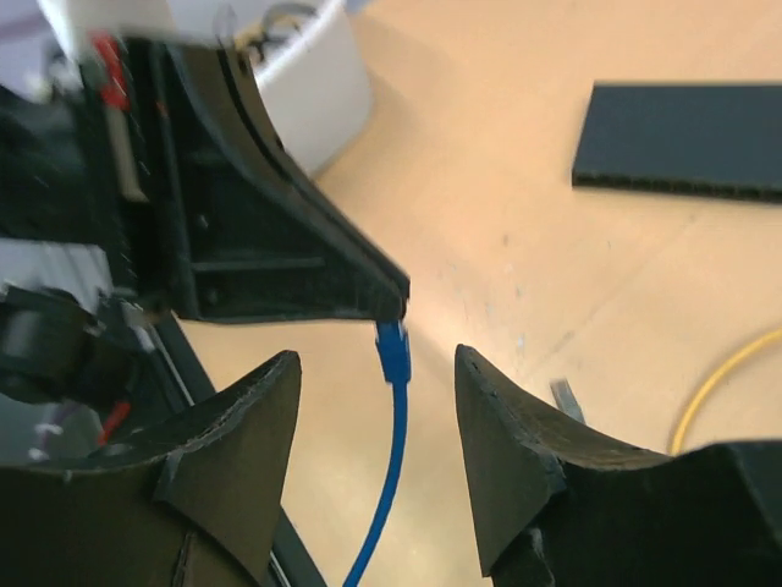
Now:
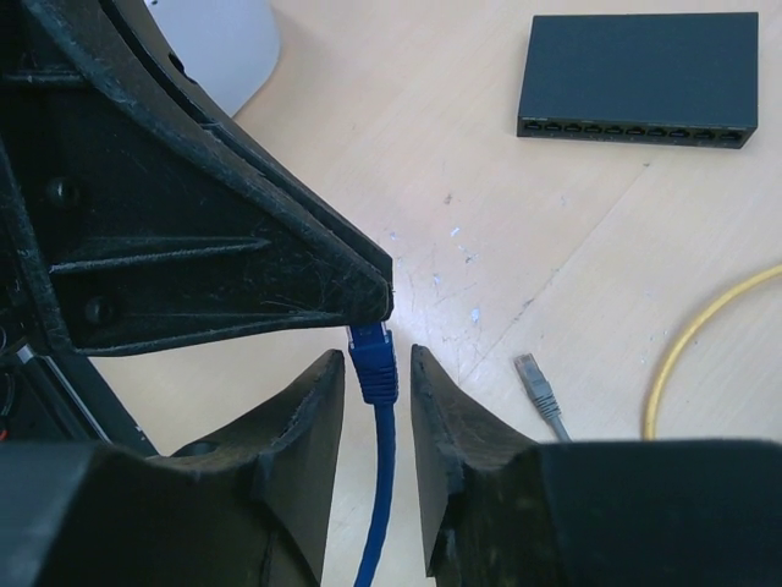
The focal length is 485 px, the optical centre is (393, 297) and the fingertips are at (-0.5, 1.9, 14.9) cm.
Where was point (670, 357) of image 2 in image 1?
[698, 395]
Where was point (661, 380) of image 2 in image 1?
[688, 416]
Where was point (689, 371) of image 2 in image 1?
[719, 410]
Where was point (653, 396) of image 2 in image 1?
[679, 430]
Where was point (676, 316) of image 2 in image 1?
[709, 357]
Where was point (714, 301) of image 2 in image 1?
[746, 346]
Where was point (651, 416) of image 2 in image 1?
[676, 447]
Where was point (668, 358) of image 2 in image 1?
[697, 396]
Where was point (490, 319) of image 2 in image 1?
[533, 347]
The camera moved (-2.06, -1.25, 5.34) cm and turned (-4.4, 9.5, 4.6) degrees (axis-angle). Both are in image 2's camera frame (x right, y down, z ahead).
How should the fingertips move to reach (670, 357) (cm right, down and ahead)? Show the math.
Match in image 1: (698, 395)
Lens distortion: small
Corrected for the turn = (698, 395) rotated by (4.4, -9.5, -4.6) degrees = (598, 331)
Parallax in x = 598 - 670 = -72 px
Pixels from centre = 598 - 393 = 205 px
Depth = (focal length * move right - pixels from centre * move ahead) / parallax = (485 * (-2.06) - 205 * 5.34) / (-72) = (-999.1 - 1094.7) / (-72) = -2093.8 / (-72) = 29.1 cm
Right of the camera ~ 16.8 cm
Down from the camera ~ 3.7 cm
Offset = (right, down, depth) - fingertips = (16.8, 3.7, 29.1) - (-0.5, 1.9, 14.9) = (17.3, 1.8, 14.2) cm
Between the fingers? no
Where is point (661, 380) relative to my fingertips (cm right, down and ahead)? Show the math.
Match in image 1: (688, 416)
Lens distortion: small
Corrected for the turn = (688, 416) rotated by (4.4, -9.5, -4.6) degrees = (590, 351)
Parallax in x = 590 - 661 = -71 px
Pixels from centre = 590 - 393 = 197 px
Depth = (focal length * move right - pixels from centre * move ahead) / parallax = (485 * (-2.06) - 197 * 5.34) / (-71) = (-999.1 - 1051.98) / (-71) = -2051.08 / (-71) = 28.9 cm
Right of the camera ~ 16.2 cm
Down from the camera ~ 5.1 cm
Offset = (right, down, depth) - fingertips = (16.2, 5.1, 28.9) - (-0.5, 1.9, 14.9) = (16.7, 3.2, 14.0) cm
Between the fingers? no
